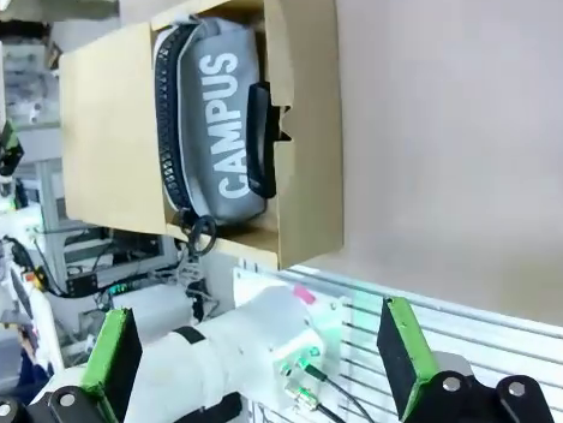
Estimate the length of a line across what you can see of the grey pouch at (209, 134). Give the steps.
Actual size: about 18.7 cm
Opposite edges: (203, 18), (214, 218)
Size in pixels = sqrt((214 - 203)^2 + (218 - 18)^2) = 200 px
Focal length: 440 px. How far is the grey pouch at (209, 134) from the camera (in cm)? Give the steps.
Distance = focal length * actual size / size in pixels = 440 * 18.7 / 200 = 41.1 cm
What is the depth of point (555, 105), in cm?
23.9
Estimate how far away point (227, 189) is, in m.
0.402
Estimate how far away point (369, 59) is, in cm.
34.9
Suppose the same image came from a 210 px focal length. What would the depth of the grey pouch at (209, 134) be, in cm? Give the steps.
Distance = focal length * actual size / size in pixels = 210 * 18.7 / 200 = 19.6 cm
